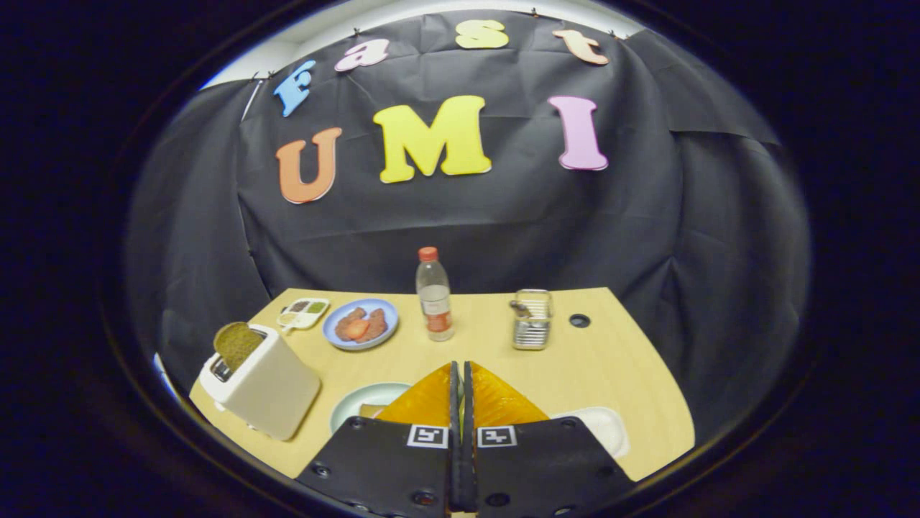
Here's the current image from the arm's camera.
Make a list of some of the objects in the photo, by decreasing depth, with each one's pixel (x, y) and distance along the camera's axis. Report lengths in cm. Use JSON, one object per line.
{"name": "colorful foam letter", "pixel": [292, 188], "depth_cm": 67.3}
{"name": "colorful foam letter", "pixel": [455, 126], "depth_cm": 60.6}
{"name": "colorful foam letter", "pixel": [581, 152], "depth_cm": 58.6}
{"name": "white divided sauce dish", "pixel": [302, 313], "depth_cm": 56.5}
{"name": "blue plate", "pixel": [391, 315], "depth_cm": 56.2}
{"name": "metal wire basket", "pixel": [533, 309], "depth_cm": 48.6}
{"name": "clear plastic bottle", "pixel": [432, 283], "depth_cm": 43.5}
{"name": "pale green plate", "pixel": [379, 393], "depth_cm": 32.5}

